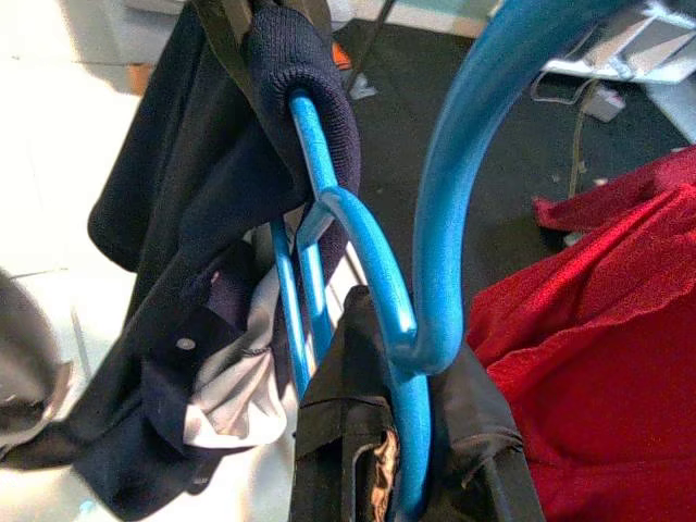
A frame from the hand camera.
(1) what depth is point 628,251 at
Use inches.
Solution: 10.9 in
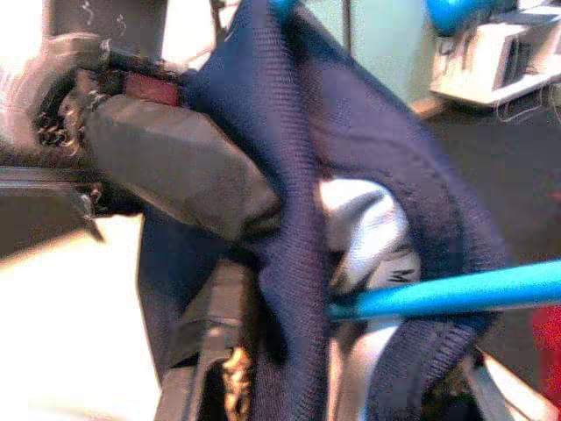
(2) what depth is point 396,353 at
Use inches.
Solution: 2.7 in
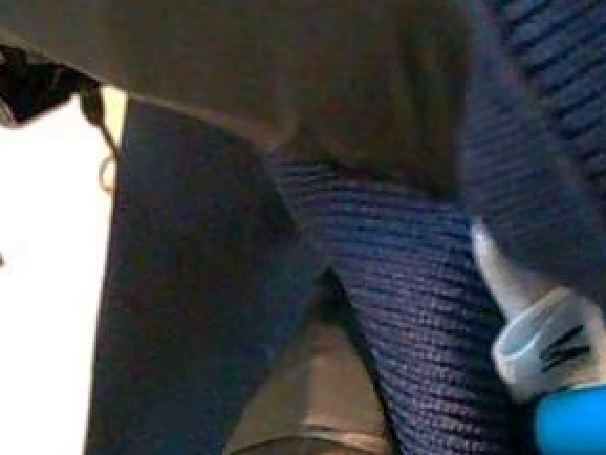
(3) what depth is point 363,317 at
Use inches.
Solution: 3.0 in
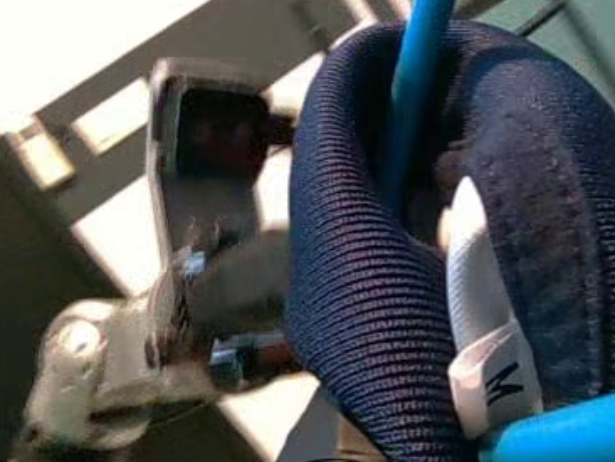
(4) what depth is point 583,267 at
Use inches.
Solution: 2.5 in
